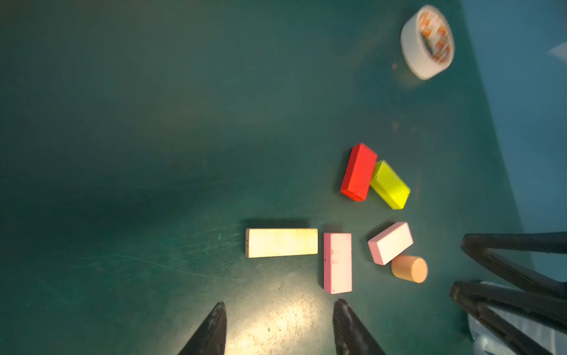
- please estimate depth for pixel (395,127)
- 294 millimeters
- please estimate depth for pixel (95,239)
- 152 millimeters
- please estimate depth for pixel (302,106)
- 235 millimeters
